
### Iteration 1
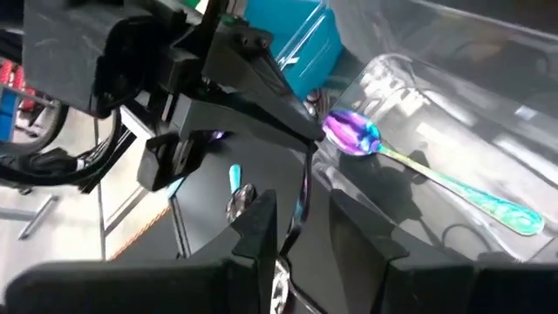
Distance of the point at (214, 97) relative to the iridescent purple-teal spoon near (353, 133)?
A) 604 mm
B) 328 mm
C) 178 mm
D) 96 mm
C) 178 mm
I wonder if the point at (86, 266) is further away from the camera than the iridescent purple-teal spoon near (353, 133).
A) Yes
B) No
B) No
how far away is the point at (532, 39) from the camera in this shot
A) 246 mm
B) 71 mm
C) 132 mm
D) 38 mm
A) 246 mm

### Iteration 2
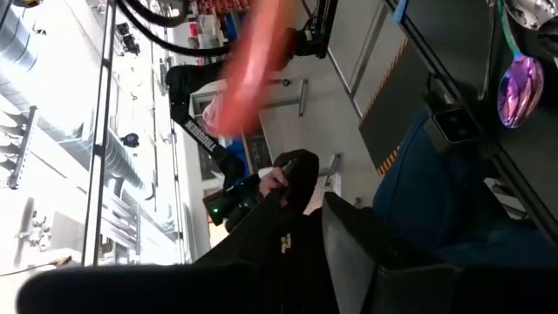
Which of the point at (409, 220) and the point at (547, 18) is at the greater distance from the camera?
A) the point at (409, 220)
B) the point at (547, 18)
A) the point at (409, 220)
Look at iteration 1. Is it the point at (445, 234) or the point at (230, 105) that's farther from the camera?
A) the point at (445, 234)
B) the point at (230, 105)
A) the point at (445, 234)

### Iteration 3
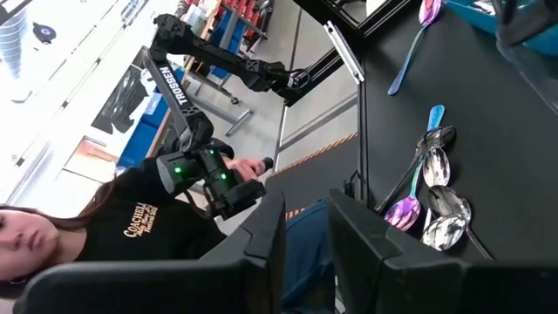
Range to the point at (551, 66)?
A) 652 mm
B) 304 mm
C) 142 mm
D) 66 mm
B) 304 mm
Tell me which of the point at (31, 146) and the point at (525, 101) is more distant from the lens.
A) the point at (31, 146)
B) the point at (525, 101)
A) the point at (31, 146)
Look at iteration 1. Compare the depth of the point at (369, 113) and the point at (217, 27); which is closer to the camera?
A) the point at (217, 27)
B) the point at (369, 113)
A) the point at (217, 27)

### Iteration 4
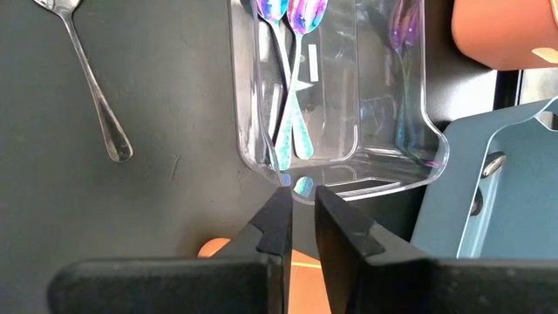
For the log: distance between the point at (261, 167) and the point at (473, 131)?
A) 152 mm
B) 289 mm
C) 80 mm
B) 289 mm
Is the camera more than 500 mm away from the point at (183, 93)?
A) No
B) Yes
A) No
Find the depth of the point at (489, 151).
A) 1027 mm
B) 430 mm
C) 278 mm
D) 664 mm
B) 430 mm

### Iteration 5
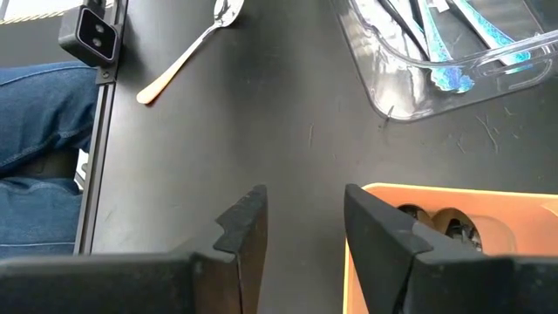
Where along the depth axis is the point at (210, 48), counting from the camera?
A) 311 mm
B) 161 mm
A) 311 mm

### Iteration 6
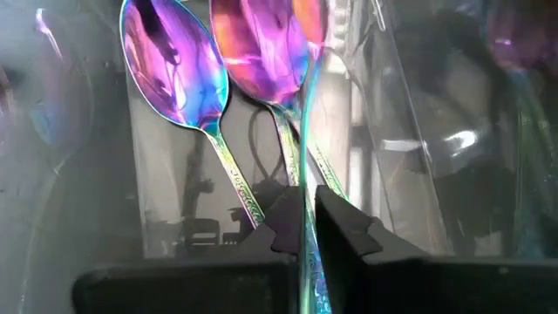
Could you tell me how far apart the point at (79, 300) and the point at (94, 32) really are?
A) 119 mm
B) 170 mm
B) 170 mm
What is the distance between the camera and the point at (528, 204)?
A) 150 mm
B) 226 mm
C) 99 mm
A) 150 mm
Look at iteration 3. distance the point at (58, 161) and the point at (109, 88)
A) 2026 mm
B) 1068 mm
B) 1068 mm
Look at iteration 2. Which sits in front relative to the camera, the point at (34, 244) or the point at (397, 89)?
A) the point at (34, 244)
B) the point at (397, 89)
B) the point at (397, 89)
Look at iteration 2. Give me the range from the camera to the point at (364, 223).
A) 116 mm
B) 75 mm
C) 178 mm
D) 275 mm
B) 75 mm
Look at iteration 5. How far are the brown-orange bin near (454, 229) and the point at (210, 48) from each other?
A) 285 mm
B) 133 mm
A) 285 mm
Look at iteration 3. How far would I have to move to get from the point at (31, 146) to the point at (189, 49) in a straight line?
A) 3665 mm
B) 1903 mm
A) 3665 mm
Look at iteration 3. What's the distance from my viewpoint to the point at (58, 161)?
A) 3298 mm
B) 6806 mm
A) 3298 mm
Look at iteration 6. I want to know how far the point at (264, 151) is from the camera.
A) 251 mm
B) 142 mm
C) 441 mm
B) 142 mm
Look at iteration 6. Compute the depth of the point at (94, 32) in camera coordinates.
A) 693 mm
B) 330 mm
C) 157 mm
C) 157 mm
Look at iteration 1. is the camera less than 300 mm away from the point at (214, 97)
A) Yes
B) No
A) Yes
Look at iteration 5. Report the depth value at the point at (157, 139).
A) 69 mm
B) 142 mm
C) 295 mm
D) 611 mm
C) 295 mm
